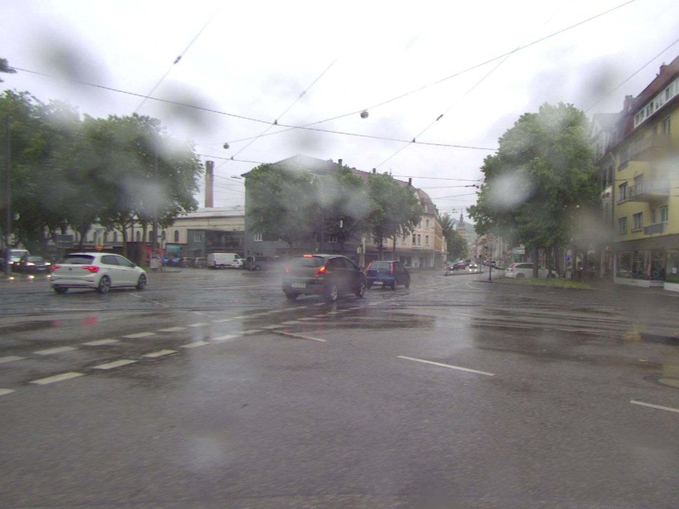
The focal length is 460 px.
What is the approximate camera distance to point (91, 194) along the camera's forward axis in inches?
2482

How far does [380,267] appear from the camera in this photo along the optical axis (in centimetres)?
2252

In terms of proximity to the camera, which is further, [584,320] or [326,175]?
[326,175]

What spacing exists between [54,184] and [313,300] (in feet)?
193

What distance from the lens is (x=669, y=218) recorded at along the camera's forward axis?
89.5ft

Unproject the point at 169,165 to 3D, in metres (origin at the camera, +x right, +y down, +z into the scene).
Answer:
(-20.37, -10.27, 57.23)

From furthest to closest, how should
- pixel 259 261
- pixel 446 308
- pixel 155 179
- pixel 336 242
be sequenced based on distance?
1. pixel 336 242
2. pixel 259 261
3. pixel 155 179
4. pixel 446 308

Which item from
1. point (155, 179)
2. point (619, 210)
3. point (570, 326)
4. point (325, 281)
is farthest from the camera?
point (155, 179)

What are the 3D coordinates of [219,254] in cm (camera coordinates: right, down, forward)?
(-1760, -1, 6926)

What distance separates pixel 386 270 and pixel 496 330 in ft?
43.9

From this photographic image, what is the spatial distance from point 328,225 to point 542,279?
119 ft

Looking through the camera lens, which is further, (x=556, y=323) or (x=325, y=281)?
(x=325, y=281)

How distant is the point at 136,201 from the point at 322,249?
2677 cm

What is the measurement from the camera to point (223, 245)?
80714mm

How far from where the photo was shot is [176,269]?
47099mm

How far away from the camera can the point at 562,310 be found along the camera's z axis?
13.1 m

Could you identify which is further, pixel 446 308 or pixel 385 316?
pixel 385 316

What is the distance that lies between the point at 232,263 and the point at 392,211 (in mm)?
24788

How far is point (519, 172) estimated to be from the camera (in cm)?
3344

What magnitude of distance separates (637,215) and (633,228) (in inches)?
40.4

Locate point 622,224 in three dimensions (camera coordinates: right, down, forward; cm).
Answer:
(2297, -239, 3551)

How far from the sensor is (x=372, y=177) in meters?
70.7

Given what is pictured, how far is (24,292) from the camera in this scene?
51.8 feet
